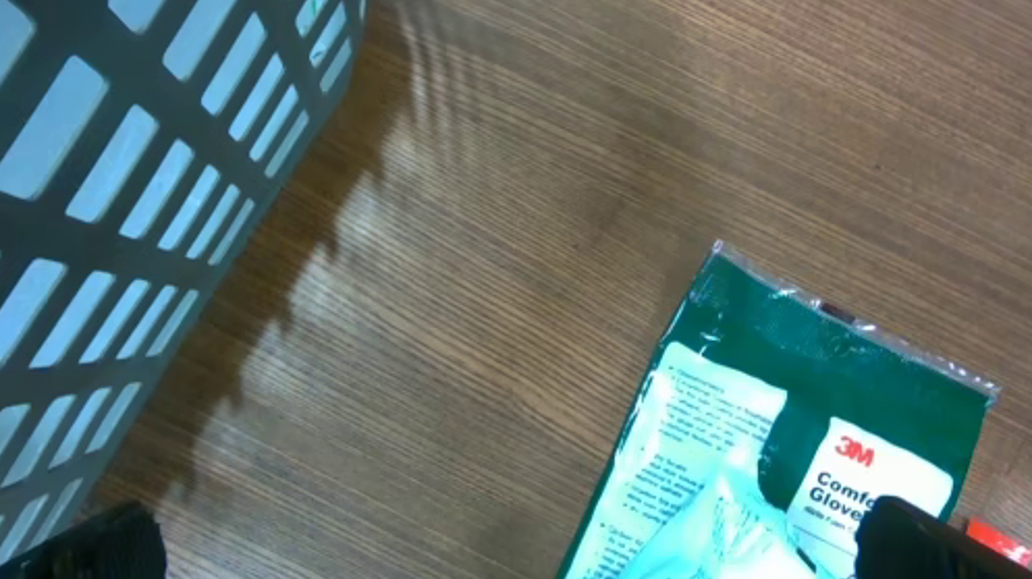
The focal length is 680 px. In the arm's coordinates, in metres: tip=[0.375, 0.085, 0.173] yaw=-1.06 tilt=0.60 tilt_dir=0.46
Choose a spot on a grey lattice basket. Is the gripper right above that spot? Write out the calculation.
Grey lattice basket: at (100, 67)
Where the gripper would land: (496, 444)
Offset right in the picture ≈ -0.073 m
Offset up in the picture ≈ 0.078 m
Picture right, in the arm's axes = (cos(yaw), sin(yaw)) = (cos(-1.06), sin(-1.06)) = (0.489, -0.872)
Picture up, in the arm's axes = (-sin(yaw), cos(yaw)) = (0.872, 0.489)
Move = offset right × picture right + offset up × picture up = -0.073 × (0.489, -0.872) + 0.078 × (0.872, 0.489) = (0.032, 0.102) m
New position = tip + move = (0.375, 0.085) + (0.032, 0.102) = (0.407, 0.187) m
Length of the move = √(0.032² + 0.102²) = 0.107 m
Lined up (within 0.02 m)? 0.107 ≥ 0.02, so no
